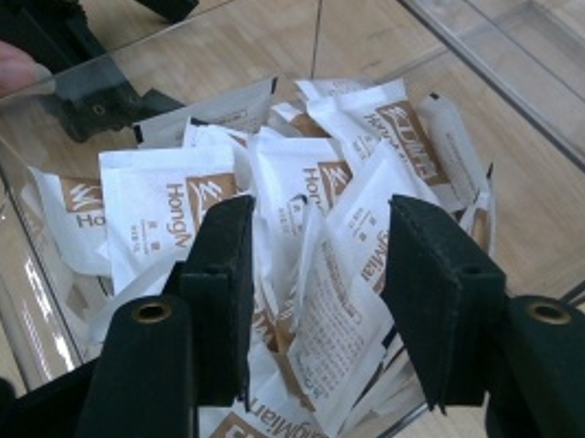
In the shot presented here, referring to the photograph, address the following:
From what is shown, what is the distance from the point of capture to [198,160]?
0.181 metres

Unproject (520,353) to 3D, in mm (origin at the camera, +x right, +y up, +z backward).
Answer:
(31, -18, -65)

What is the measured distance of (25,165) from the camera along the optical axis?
0.560 ft

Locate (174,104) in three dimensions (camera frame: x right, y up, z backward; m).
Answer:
(-0.052, 0.051, -0.208)

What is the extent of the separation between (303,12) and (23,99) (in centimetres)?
11.8

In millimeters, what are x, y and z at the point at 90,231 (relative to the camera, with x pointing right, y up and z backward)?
(-73, -4, -172)

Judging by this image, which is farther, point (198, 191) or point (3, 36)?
point (3, 36)

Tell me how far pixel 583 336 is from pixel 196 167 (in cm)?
14.2

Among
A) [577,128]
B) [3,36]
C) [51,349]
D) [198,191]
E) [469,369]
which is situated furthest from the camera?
[3,36]

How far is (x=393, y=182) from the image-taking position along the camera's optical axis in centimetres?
18.3

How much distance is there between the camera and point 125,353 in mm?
61

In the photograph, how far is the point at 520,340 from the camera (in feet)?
0.216

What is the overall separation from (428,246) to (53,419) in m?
0.063

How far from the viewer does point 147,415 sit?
0.169 ft

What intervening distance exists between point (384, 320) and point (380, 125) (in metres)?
0.086

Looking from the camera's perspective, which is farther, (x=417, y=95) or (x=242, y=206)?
(x=417, y=95)

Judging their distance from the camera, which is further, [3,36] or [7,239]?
[3,36]

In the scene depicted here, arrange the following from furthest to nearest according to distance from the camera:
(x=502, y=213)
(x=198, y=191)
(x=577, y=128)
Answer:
(x=502, y=213), (x=198, y=191), (x=577, y=128)

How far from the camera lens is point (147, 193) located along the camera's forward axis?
171 millimetres

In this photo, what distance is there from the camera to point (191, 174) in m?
0.178

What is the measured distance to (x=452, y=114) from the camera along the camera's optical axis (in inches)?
6.95

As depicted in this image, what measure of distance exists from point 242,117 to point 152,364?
17.2 cm

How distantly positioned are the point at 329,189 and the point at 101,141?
9.8 cm
